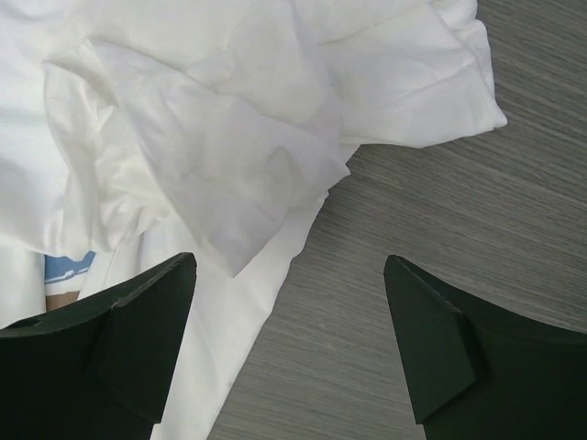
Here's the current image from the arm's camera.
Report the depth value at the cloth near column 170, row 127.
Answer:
16.8cm
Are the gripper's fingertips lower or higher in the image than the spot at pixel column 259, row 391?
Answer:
higher
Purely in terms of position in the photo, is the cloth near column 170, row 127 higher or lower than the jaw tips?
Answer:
higher
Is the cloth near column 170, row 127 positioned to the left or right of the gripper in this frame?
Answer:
left
